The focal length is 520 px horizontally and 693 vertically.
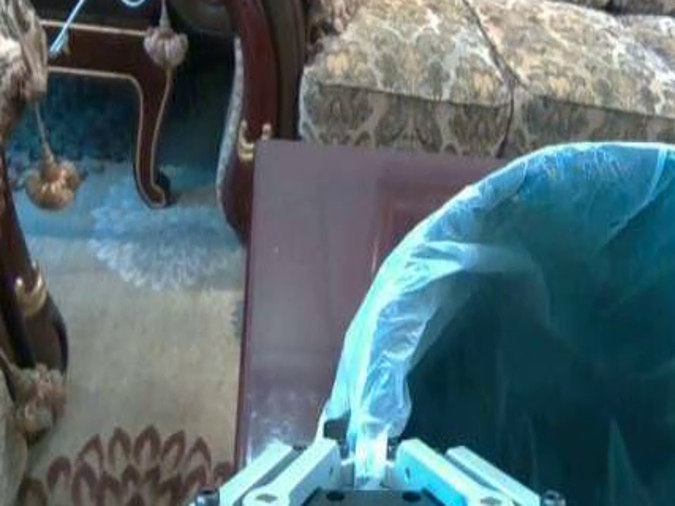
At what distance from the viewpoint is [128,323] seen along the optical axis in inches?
47.13

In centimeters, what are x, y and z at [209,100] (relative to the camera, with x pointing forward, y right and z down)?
(132.9, -33.0, -29.8)

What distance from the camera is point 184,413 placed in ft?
3.528

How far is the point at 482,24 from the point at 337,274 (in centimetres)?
103.4

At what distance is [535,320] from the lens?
29.6cm

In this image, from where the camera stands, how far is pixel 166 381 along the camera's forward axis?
1115 mm

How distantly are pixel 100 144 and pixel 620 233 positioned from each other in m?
1.501

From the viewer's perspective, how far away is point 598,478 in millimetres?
326

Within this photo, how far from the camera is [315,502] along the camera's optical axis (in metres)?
0.163

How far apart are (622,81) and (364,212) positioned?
2.952 feet

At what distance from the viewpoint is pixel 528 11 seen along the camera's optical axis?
1519 millimetres

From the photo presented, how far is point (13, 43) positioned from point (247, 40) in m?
0.519

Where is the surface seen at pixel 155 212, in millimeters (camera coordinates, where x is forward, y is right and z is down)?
(1408, -498, -85)

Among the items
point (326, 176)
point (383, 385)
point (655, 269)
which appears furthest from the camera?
point (326, 176)

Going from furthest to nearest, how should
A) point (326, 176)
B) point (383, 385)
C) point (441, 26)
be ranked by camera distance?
1. point (441, 26)
2. point (326, 176)
3. point (383, 385)

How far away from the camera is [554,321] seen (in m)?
0.299

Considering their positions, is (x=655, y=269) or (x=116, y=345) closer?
(x=655, y=269)

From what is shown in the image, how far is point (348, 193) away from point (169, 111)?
2.484 ft

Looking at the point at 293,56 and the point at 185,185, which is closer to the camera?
the point at 293,56

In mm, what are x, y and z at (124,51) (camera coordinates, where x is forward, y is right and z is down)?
(1220, -508, -362)

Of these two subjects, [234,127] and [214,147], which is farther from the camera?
[214,147]

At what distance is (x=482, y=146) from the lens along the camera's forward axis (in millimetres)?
1253

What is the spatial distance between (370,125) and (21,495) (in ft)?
3.013
